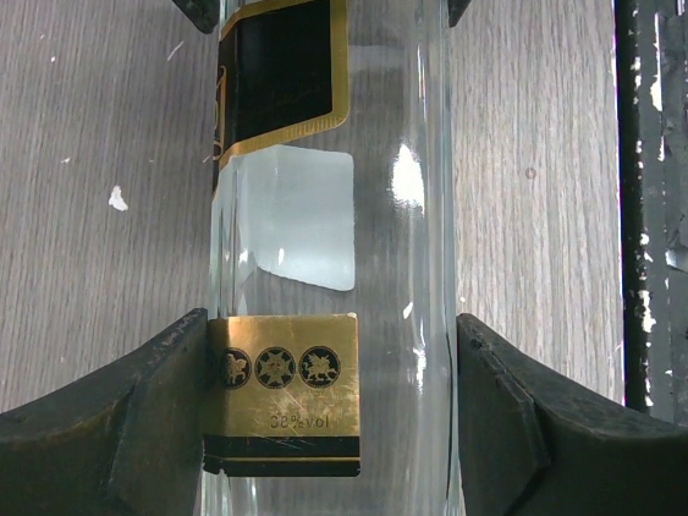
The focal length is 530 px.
lens-to-point at [453, 72] distance - 20.8 cm
the point at [479, 103] depth estimate - 20.6 cm
measured depth of the point at [111, 417] - 8.0 cm
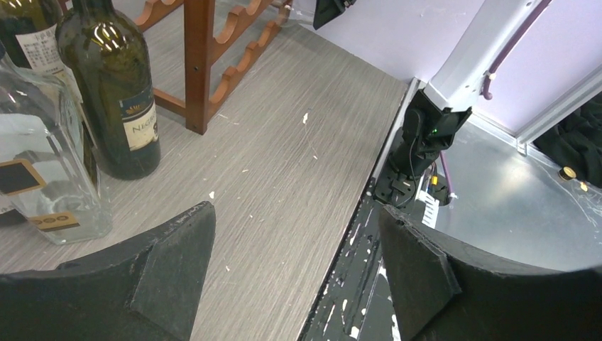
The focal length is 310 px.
lens-to-point at [218, 290] distance - 36.4 cm
the point at [529, 219] depth estimate - 58.6 cm
measured depth of the point at [192, 251] - 12.0 cm
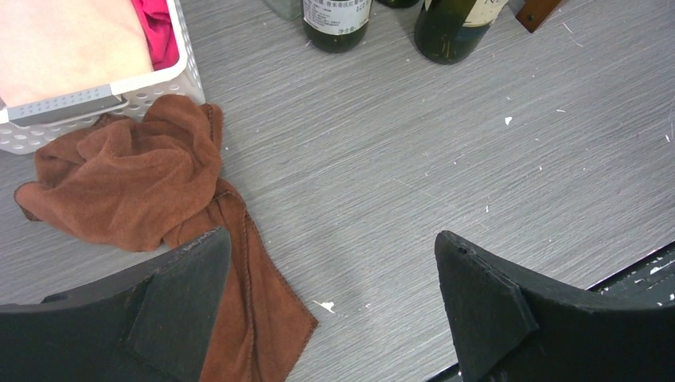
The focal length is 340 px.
lens-to-point at [469, 247] distance - 11.4 cm
the point at [261, 241] depth estimate - 33.2 cm
measured depth of the point at [206, 342] - 12.2 cm
